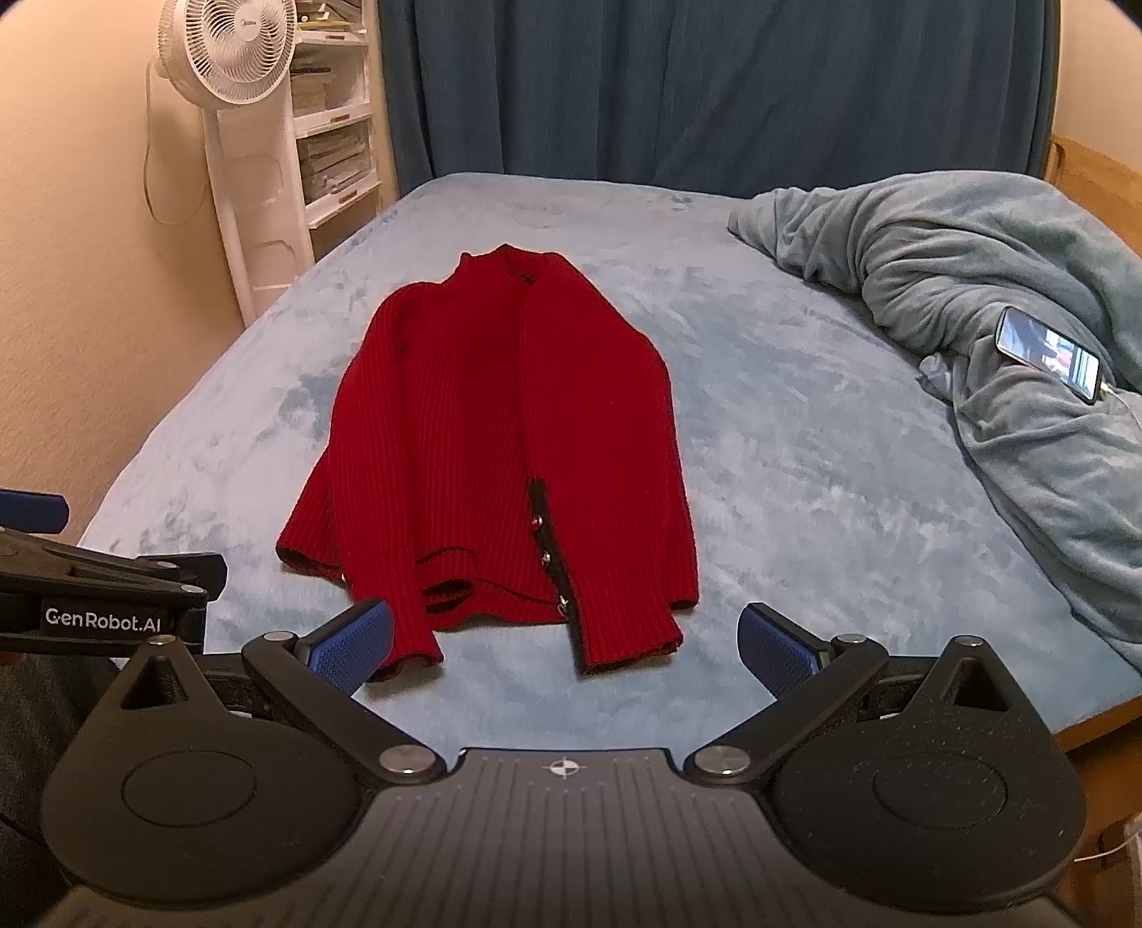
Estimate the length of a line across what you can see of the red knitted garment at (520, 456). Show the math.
Actual size ≈ 31.0 cm
Edges: (323, 453), (679, 460)
Size in pixels = sqrt((679 - 323)^2 + (460 - 453)^2) = 356 px
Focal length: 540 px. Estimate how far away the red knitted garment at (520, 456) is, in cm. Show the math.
Depth = focal length * actual size / size in pixels = 540 * 31.0 / 356 = 47.0 cm
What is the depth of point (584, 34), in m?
1.046
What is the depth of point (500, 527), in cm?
40.1
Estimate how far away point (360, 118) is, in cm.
113.8
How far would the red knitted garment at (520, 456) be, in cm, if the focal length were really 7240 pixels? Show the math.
Depth = focal length * actual size / size in pixels = 7240 * 31.0 / 356 = 630.4 cm
